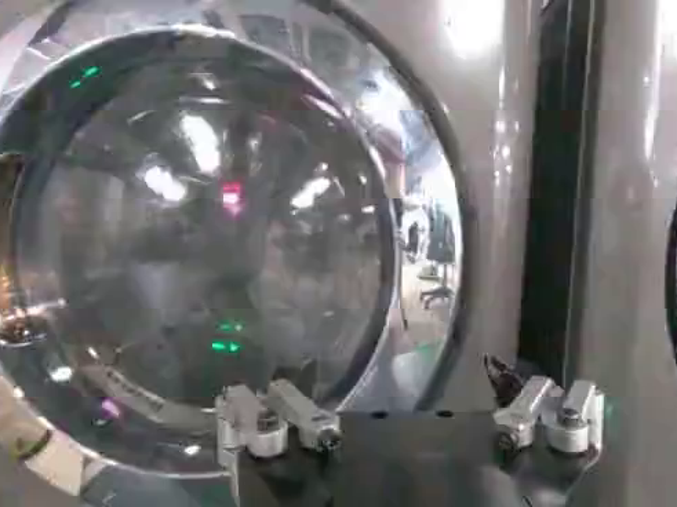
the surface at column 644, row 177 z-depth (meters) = 0.429
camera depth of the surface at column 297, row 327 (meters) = 0.525
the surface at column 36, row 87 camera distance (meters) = 0.491
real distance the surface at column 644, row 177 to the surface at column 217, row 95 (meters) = 0.454
